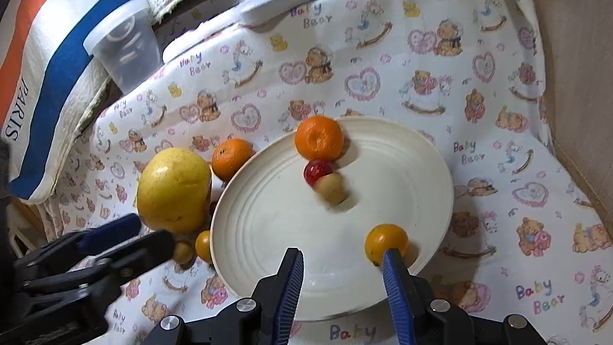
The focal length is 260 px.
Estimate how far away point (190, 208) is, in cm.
20.8
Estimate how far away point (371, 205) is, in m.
0.204
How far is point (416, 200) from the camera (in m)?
0.193
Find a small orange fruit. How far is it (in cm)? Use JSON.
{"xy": [318, 138], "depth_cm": 23.1}
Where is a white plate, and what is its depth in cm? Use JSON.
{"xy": [397, 175], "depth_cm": 21.5}
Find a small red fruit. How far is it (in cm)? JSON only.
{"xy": [316, 169], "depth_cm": 22.2}
